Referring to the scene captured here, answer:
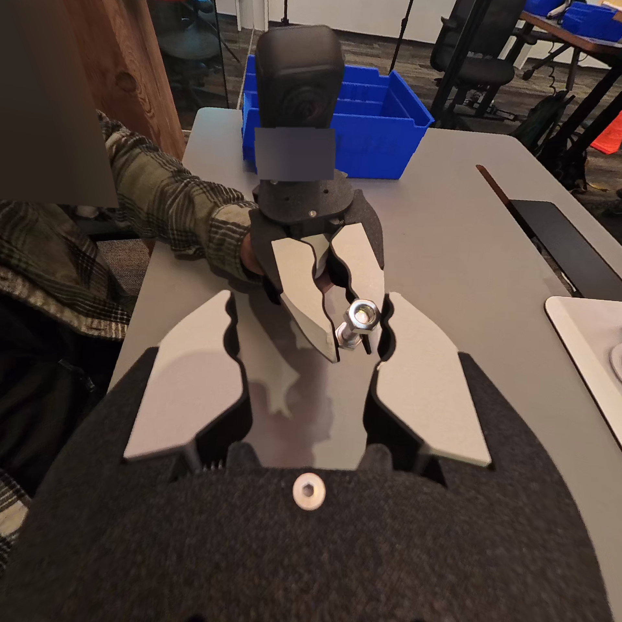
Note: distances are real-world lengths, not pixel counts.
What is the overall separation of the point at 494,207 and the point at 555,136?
7.732ft

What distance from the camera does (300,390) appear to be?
0.863ft

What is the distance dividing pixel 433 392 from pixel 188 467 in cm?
6.6

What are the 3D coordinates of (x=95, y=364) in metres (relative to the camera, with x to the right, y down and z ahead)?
(-0.241, 0.060, 0.292)

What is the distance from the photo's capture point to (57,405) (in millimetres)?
262

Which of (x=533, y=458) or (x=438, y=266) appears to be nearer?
(x=533, y=458)

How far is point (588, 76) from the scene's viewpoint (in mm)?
3919

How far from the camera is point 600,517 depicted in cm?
23.2

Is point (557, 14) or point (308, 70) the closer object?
point (308, 70)

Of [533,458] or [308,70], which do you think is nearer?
[533,458]

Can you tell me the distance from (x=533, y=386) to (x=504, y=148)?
60.7cm

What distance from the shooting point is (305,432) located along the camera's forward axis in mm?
243

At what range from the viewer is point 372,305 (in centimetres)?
13.6

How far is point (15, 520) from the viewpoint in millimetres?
221

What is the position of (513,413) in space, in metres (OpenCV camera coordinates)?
(0.054, 0.027, 0.069)

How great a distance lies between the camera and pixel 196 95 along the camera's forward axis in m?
2.01

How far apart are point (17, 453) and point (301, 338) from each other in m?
0.28

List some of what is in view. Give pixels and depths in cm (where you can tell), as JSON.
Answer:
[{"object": "bolt", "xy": [346, 333]}, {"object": "nut", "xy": [362, 314], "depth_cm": 13.8}, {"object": "blue bin", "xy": [370, 134], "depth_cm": 40.5}, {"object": "white mat", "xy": [589, 336], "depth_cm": 33.6}]
